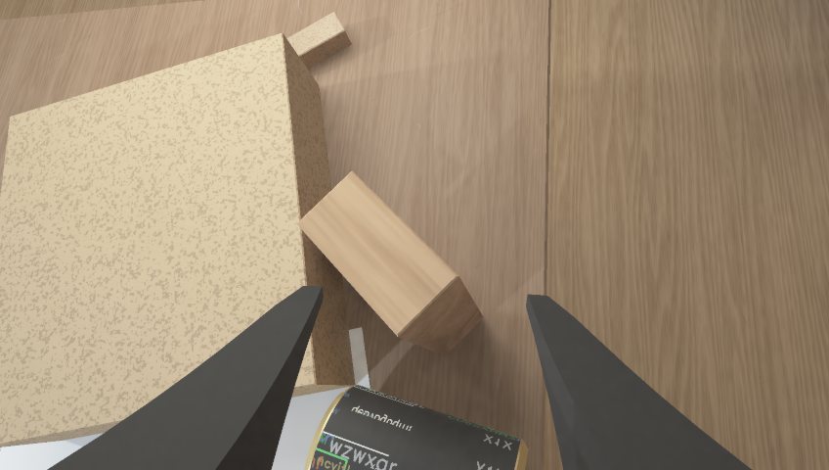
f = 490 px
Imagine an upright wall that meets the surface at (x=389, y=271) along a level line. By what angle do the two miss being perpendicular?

~0°

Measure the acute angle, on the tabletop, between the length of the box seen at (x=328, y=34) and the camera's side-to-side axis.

~26°

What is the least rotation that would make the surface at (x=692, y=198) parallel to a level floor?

~0°

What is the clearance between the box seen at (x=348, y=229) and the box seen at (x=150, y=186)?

~0.024 m

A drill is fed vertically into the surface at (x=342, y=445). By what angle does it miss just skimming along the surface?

~75°

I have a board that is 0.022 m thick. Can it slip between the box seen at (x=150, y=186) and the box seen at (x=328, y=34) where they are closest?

no

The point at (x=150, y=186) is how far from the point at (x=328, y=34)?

~0.187 m

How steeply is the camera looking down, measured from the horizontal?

~69°

